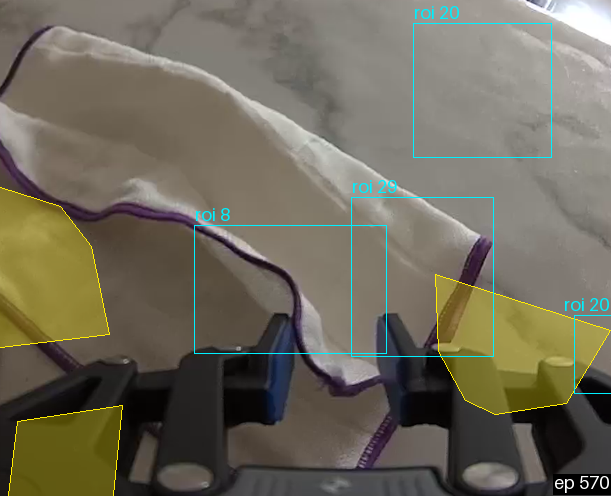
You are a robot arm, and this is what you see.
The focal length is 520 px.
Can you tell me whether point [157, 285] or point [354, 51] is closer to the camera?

point [157, 285]

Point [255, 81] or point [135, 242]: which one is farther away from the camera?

point [255, 81]

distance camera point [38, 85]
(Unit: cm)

25.7 cm

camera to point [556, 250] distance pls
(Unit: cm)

25.1 cm

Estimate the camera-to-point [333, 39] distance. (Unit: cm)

33.9 cm

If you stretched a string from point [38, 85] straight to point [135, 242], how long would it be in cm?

12.0 cm

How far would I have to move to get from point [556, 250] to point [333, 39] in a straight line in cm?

20.5 cm

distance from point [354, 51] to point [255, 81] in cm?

7.6 cm

